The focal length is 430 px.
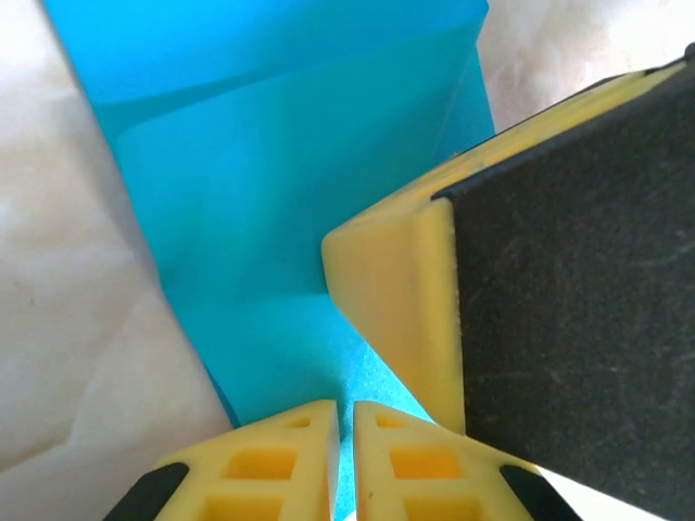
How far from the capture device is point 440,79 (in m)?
0.107

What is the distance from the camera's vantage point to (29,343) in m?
0.062

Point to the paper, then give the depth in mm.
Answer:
(272, 185), 83 mm

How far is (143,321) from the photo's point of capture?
0.071 metres

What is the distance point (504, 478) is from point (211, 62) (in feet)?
0.268

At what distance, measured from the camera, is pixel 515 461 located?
65 millimetres

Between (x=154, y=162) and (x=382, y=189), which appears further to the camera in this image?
(x=382, y=189)

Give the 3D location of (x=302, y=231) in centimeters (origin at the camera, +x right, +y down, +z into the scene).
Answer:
(-0.8, -0.7, 8.7)

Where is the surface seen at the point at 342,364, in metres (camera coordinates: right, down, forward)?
(0.000, 0.022, 0.095)

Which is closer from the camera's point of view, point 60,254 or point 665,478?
point 665,478

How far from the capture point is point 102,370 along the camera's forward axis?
0.068 m

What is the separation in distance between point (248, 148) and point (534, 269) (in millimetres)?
55

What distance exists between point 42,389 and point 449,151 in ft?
0.324

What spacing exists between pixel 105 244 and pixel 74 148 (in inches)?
0.60

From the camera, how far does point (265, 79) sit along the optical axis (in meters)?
0.080

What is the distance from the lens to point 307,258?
0.088m

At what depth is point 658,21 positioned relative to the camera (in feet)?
0.578
